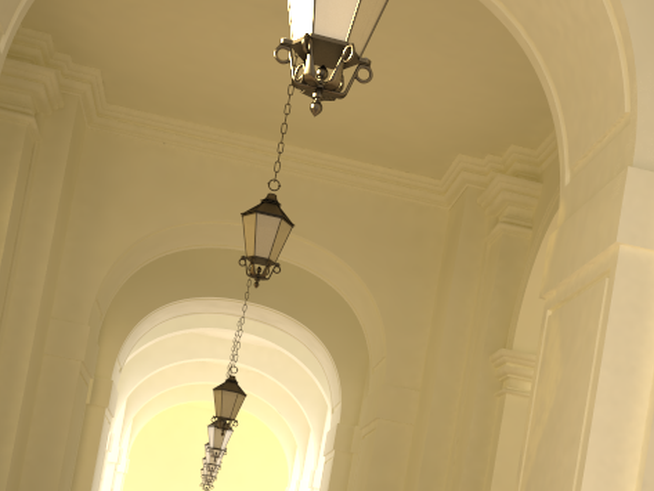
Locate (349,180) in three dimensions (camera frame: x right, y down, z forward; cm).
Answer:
(28, -77, 1544)

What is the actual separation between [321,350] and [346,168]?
5309 mm

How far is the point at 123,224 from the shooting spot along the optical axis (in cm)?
1507

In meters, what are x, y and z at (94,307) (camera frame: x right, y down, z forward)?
(-2.79, 0.77, 15.04)

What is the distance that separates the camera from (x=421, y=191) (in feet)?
50.8

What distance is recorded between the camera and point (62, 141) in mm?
14201

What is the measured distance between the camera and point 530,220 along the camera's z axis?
45.3 ft

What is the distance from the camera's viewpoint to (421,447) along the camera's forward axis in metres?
14.0

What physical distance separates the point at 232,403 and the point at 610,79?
11021 mm

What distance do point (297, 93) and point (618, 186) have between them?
7287mm

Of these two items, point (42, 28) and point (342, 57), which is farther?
point (42, 28)

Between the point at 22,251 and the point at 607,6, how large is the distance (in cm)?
839

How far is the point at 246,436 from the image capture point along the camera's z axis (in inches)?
1616

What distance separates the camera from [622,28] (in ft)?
23.1

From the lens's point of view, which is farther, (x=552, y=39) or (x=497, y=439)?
(x=497, y=439)

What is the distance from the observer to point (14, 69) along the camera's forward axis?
13.4 meters

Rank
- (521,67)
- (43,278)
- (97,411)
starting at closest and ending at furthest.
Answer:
(521,67), (43,278), (97,411)

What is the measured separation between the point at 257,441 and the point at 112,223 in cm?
2685

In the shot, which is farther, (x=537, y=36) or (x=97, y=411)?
(x=97, y=411)

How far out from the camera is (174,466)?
40526mm

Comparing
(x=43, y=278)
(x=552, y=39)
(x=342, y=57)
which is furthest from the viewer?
(x=43, y=278)

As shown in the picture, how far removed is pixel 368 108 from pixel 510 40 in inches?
99.1

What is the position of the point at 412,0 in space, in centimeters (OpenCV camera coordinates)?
(77, -207, 1126)
